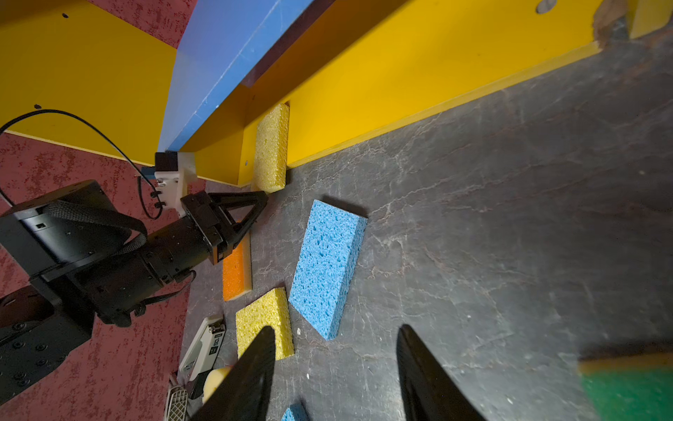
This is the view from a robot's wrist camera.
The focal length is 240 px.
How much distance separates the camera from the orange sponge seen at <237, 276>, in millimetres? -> 383 mm
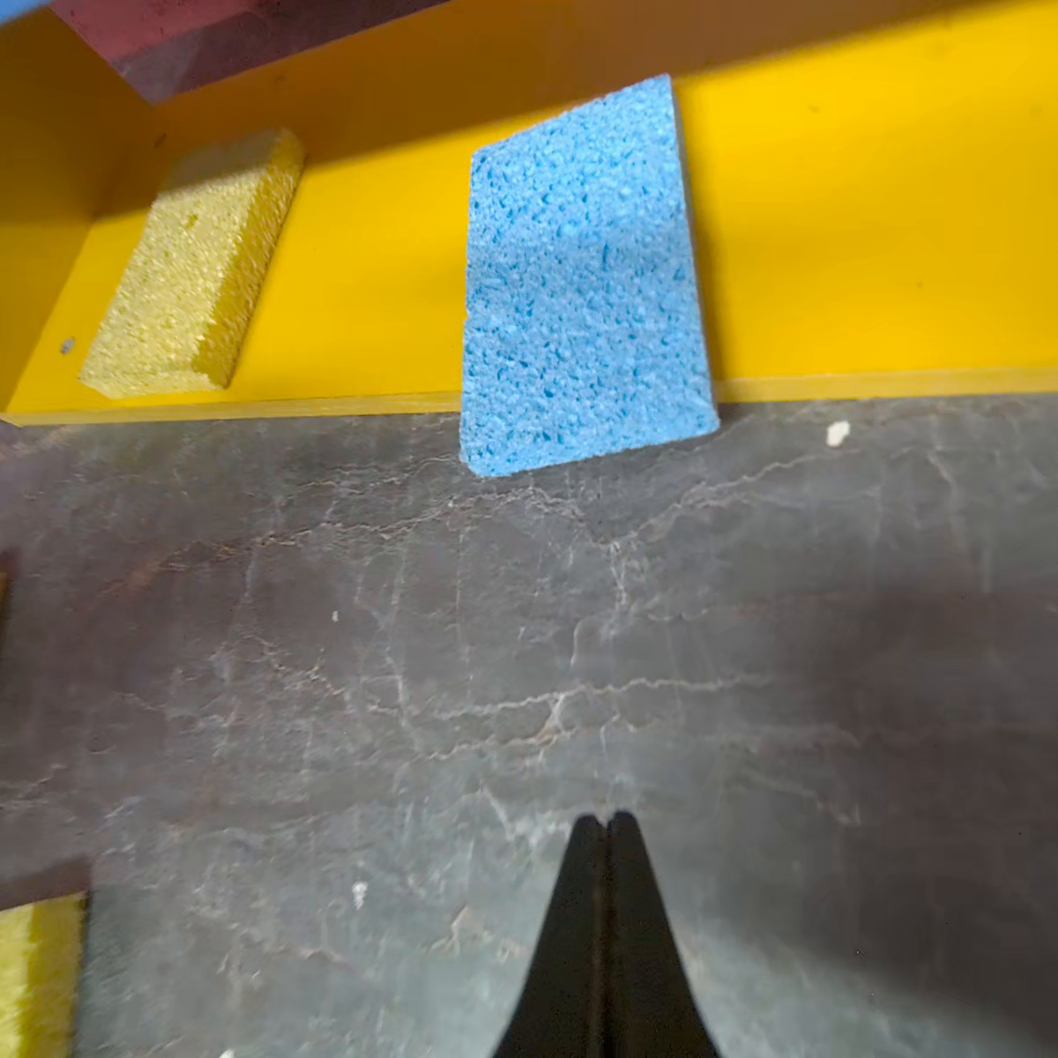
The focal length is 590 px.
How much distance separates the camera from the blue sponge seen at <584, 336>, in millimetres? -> 174 mm
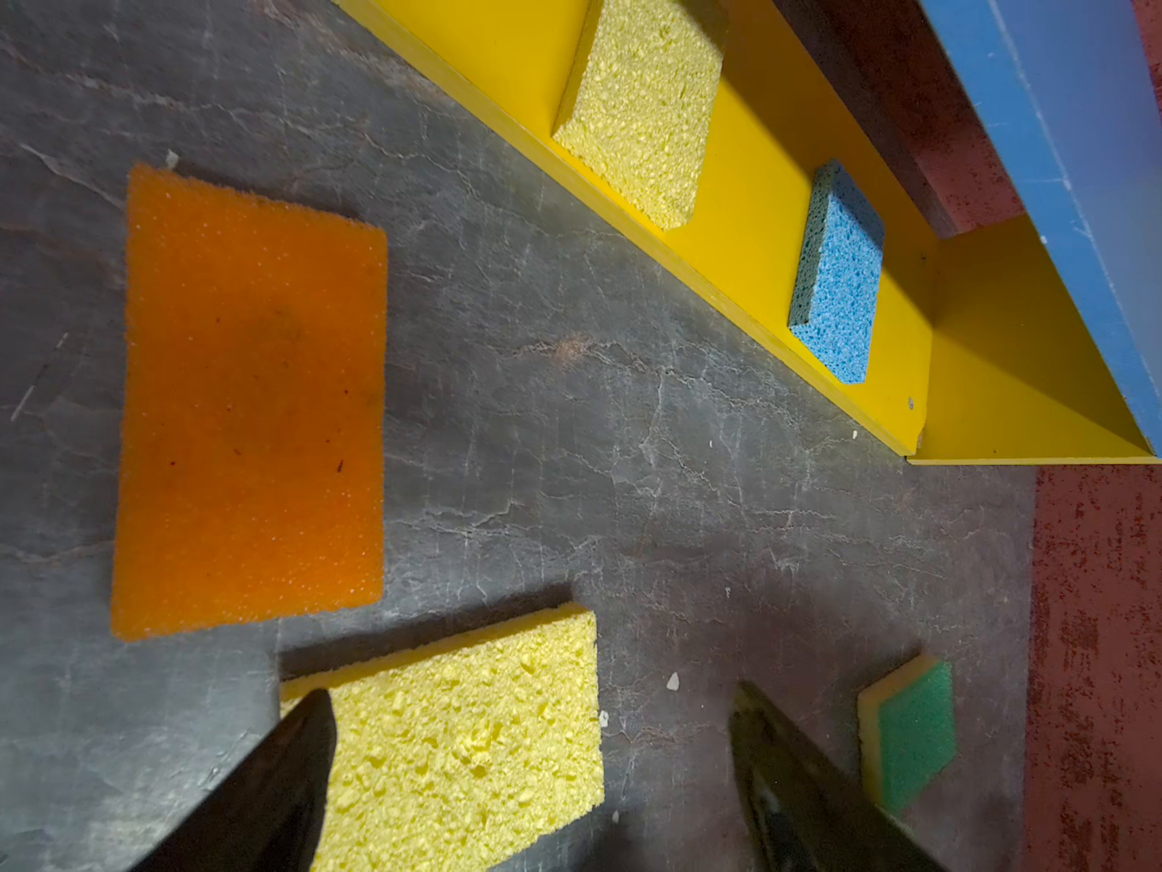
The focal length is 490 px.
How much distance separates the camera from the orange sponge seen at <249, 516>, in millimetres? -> 138 mm
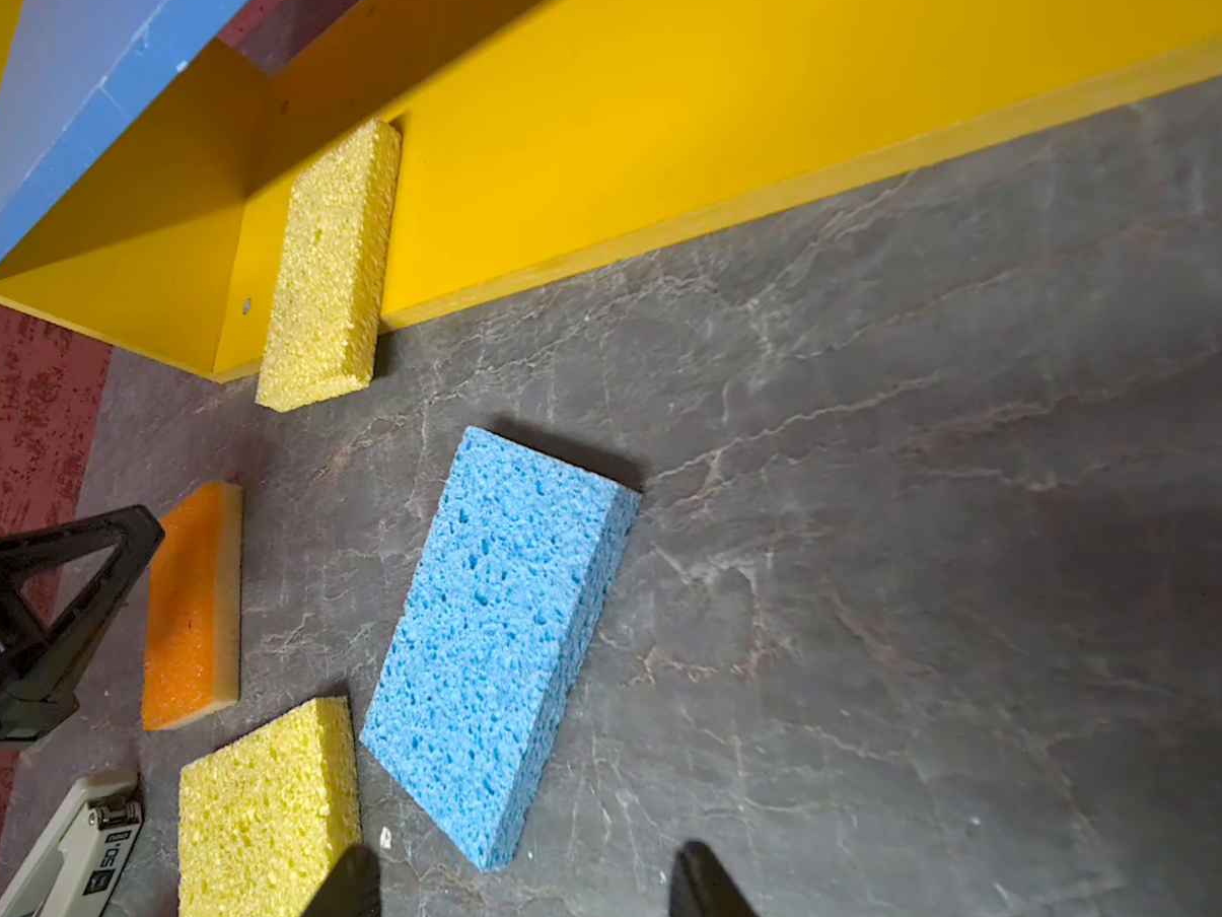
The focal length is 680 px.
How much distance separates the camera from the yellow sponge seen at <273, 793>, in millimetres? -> 287 mm
